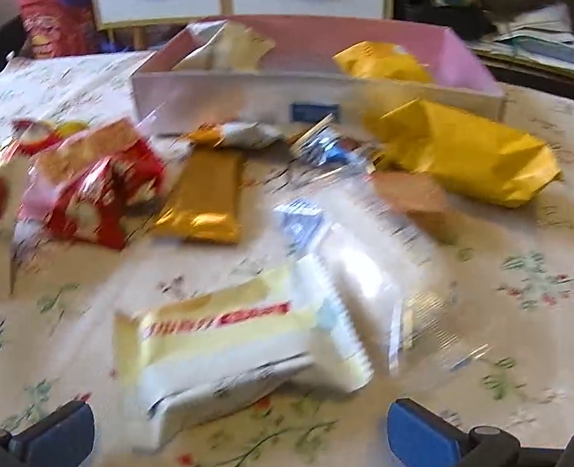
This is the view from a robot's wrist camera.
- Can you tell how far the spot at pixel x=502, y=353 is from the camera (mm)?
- 178mm.
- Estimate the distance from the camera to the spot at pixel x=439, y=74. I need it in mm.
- 435mm.
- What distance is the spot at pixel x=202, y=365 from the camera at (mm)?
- 151mm.
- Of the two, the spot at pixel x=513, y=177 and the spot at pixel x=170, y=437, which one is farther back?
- The spot at pixel x=513, y=177.
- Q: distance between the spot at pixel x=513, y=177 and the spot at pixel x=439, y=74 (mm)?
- 242mm.
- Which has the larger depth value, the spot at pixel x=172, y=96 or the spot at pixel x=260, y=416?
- The spot at pixel x=172, y=96.
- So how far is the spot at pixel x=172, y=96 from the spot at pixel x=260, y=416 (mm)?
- 231mm.
